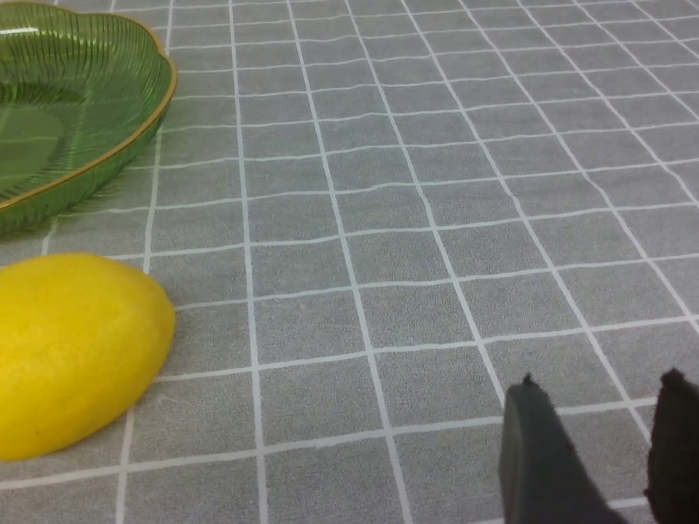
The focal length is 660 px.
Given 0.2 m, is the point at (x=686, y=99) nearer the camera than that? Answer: No
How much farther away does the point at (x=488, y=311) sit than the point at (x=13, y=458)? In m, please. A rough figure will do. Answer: 0.08 m
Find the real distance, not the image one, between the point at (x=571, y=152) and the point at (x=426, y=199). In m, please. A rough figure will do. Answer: 0.10 m
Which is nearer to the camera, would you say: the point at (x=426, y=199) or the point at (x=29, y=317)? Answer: The point at (x=29, y=317)
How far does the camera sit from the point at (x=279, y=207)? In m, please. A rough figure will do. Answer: 0.35 m
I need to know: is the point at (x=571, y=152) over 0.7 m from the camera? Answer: No
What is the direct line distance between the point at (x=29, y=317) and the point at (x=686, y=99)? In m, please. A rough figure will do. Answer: 0.42 m
